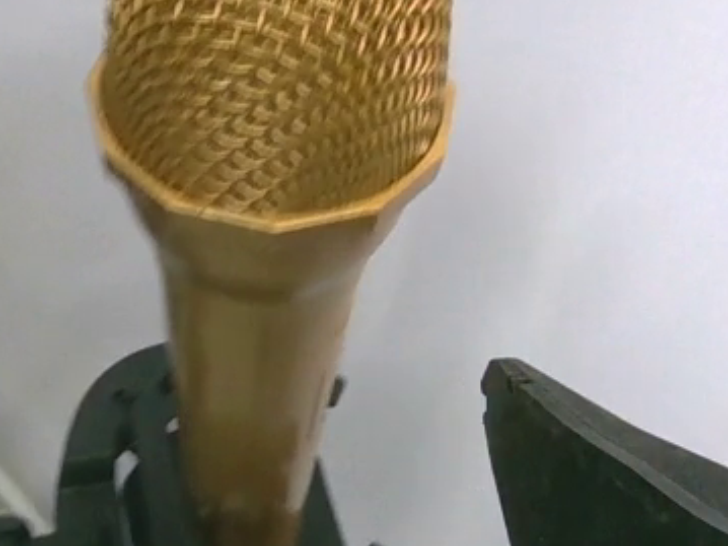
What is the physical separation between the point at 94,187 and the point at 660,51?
0.850 ft

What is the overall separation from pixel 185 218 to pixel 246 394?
57 mm

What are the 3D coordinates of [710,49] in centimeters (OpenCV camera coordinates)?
(10.2, -6.6, 27.3)

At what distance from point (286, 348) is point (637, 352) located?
211 mm

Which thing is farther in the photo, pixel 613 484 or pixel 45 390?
pixel 45 390

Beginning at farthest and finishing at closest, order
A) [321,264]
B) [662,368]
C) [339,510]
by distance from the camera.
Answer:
1. [339,510]
2. [662,368]
3. [321,264]

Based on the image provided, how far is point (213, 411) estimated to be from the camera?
0.547ft

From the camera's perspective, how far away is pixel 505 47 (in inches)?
11.76

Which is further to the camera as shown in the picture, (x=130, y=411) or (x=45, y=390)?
(x=45, y=390)

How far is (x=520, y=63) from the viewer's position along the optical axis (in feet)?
0.982

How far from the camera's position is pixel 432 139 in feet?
0.367

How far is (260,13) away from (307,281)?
0.137 feet

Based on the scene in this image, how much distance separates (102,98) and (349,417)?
0.987 feet

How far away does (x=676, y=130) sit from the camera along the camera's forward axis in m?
0.287

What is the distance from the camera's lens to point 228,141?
0.100 metres

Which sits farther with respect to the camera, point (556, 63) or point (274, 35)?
point (556, 63)

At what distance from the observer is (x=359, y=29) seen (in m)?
0.094

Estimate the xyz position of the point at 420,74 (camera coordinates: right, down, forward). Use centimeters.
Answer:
(0.6, -2.3, 10.2)

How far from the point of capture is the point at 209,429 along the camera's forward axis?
6.88 inches

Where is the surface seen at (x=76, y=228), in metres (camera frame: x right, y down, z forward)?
(-0.146, -0.023, 0.432)

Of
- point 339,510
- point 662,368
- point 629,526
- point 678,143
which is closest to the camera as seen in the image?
point 629,526

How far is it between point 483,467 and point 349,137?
0.292 m

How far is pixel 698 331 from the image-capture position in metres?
0.310
